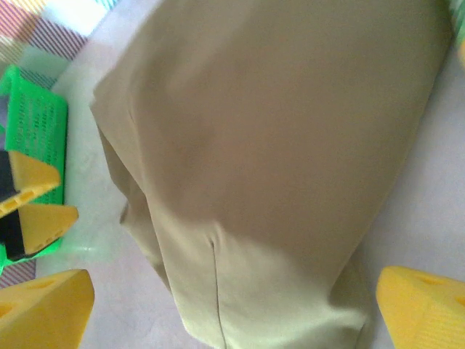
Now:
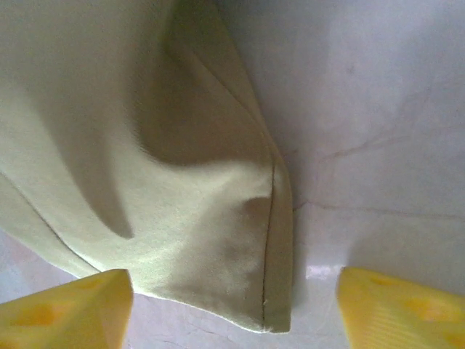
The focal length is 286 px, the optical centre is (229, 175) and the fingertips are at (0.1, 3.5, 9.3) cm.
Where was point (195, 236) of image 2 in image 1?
[304, 337]
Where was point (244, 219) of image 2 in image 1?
[340, 337]
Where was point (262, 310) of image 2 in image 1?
out of view
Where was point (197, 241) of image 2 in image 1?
[303, 340]
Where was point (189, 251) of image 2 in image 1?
[295, 345]
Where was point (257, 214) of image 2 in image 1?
[348, 337]
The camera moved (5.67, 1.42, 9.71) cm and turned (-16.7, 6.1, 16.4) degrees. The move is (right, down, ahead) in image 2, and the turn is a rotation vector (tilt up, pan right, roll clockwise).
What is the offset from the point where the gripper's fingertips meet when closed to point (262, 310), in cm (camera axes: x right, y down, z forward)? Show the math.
Match in image 1: out of view, so can't triangulate
Estimated depth ≈ 11.0 cm
Right of the camera = (x - centre x) · depth / focal length = (262 - 229) · 11.0 / 286 = 1.3 cm
Down from the camera = (y - centre y) · depth / focal length = (310 - 175) · 11.0 / 286 = 5.2 cm
From the fingertips = (right, down, depth) - fingertips = (1.3, 5.2, 11.0) - (0.1, 3.5, 9.3) = (1.2, 1.7, 1.7) cm
Is that point where the fingertips would close? no
